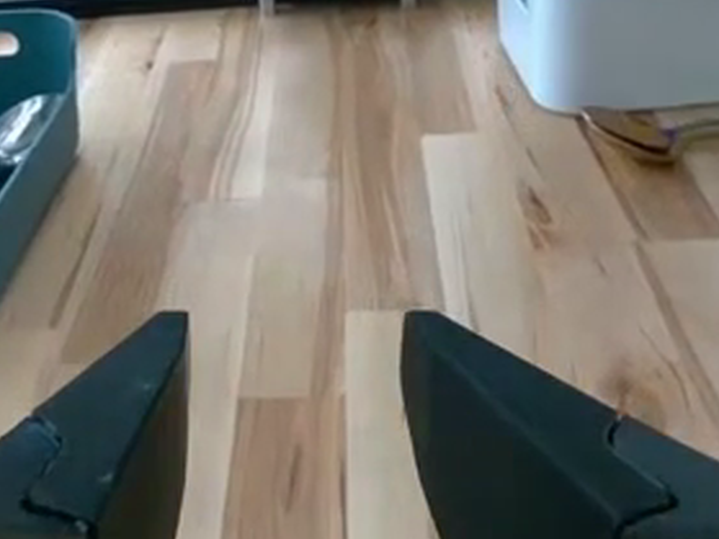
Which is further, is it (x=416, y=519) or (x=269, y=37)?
(x=269, y=37)

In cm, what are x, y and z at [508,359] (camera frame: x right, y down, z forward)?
(1.5, 0.9, 9.4)

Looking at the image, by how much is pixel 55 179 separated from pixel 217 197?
0.308 ft

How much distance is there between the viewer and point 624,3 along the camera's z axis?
0.442m

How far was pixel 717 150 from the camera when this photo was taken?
466 mm

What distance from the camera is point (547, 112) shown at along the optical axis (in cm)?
50.2

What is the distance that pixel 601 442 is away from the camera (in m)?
0.075

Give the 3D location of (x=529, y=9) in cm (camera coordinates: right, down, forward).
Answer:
(9.5, -14.8, 48.3)

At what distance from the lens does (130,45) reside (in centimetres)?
59.8

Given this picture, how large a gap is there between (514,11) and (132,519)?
0.499m

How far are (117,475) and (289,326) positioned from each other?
31.0cm

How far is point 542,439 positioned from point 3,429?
0.306 m

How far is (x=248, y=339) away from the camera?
1.204 ft

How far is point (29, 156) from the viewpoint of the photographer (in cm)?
40.3

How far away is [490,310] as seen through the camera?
0.378 m

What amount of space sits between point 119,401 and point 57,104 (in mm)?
411

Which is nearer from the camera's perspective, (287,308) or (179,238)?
(287,308)

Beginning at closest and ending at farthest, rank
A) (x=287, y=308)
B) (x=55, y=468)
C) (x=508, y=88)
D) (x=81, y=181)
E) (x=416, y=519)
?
(x=55, y=468) → (x=416, y=519) → (x=287, y=308) → (x=81, y=181) → (x=508, y=88)

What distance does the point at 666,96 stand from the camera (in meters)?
0.484

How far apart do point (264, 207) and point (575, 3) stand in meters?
0.193

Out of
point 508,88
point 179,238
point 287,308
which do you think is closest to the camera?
point 287,308

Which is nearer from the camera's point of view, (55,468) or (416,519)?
(55,468)

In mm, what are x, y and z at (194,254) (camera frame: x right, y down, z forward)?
(-83, -8, 411)
